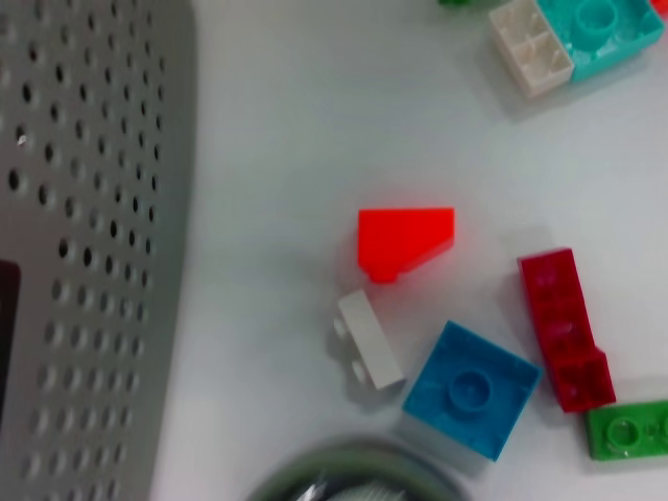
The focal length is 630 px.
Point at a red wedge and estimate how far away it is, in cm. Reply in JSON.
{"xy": [404, 239], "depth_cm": 20.2}
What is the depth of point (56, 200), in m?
0.15
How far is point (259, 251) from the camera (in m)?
0.23
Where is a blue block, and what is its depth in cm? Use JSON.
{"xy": [471, 389], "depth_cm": 19.5}
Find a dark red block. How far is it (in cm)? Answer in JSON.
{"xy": [565, 328], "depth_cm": 19.3}
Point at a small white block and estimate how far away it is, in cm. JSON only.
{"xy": [367, 339], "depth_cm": 19.9}
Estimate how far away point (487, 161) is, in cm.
21.8
